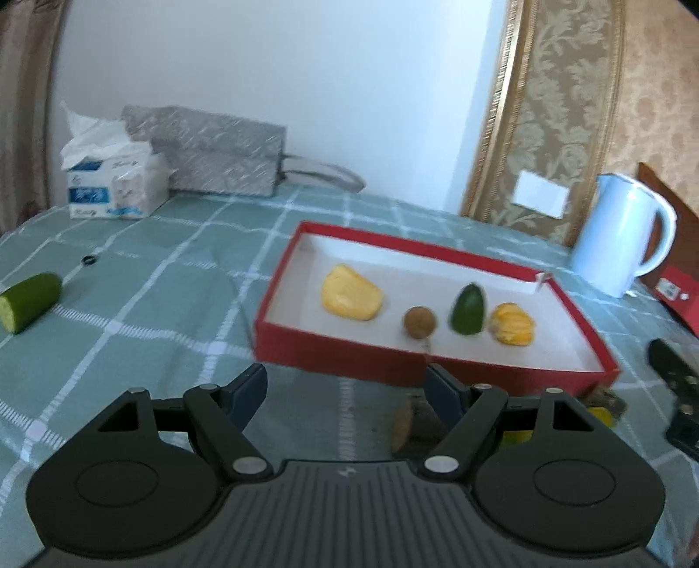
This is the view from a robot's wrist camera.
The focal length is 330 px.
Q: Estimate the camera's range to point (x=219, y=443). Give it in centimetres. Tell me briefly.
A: From the lens, point (x=219, y=443) is about 6.6 cm away.
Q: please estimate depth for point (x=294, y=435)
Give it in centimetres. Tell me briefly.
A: Point (x=294, y=435) sits 16.7 cm from the camera.
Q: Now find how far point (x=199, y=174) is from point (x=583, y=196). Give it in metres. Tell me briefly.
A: The estimated distance from point (x=199, y=174) to point (x=583, y=196) is 0.937 m.
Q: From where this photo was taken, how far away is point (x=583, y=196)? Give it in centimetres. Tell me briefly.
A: Point (x=583, y=196) lies at roughly 71.4 cm from the camera.
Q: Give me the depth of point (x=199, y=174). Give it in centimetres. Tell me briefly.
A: Seen from the camera, point (x=199, y=174) lies at a depth of 44.9 cm.
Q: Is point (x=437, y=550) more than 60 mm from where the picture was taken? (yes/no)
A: No.
